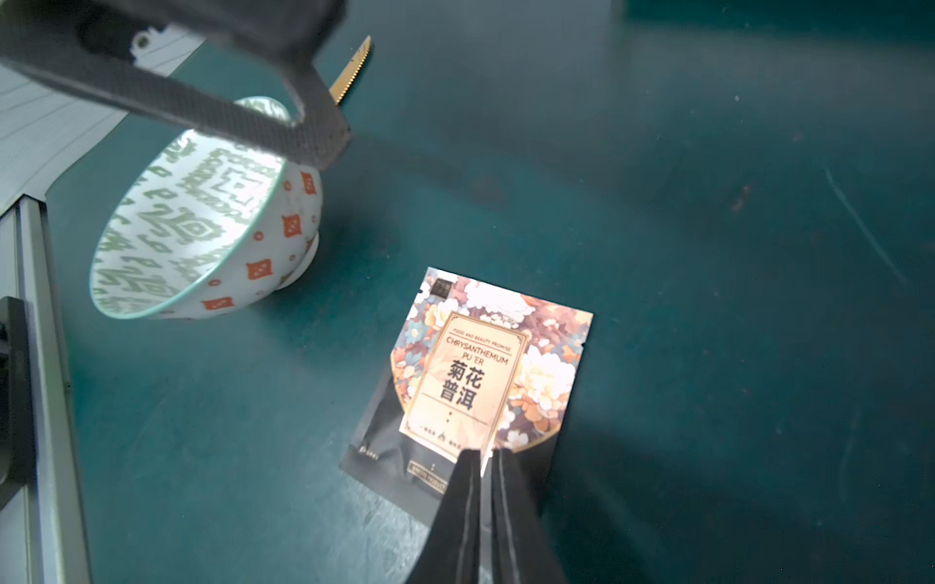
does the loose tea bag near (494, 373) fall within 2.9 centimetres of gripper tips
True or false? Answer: false
